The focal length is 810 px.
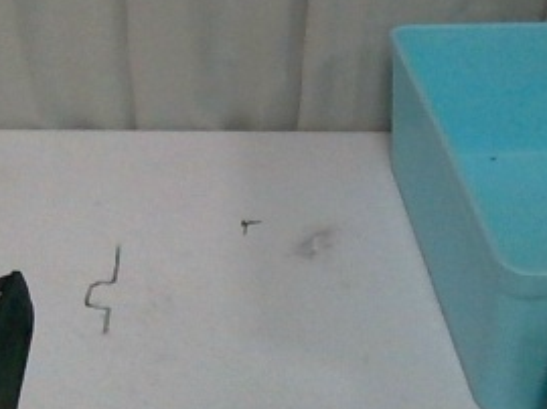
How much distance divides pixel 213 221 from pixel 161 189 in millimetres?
51

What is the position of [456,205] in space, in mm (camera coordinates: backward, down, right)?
(-402, 0, 90)

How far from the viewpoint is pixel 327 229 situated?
520mm

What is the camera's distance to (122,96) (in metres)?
0.587

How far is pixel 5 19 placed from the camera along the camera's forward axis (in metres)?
0.532

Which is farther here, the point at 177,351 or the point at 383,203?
the point at 383,203

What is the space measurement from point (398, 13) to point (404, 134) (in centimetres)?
8.5

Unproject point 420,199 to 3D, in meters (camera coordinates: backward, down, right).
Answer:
(-0.488, -0.004, 0.088)

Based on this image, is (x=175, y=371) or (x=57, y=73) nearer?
(x=175, y=371)

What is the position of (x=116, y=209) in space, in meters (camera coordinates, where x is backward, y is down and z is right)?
(-0.532, 0.002, -0.103)

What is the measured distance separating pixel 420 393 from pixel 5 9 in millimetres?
354

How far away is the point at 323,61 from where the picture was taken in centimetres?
56.1

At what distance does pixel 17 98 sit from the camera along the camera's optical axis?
0.583 m

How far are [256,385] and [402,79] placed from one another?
0.667 feet

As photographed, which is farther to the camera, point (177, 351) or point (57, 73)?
point (57, 73)

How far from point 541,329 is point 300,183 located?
23.4cm

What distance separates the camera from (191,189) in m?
0.552

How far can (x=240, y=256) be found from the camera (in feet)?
1.633

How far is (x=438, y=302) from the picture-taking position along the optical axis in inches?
18.42

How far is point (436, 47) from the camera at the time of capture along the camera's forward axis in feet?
1.728

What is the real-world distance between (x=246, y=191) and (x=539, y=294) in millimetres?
250
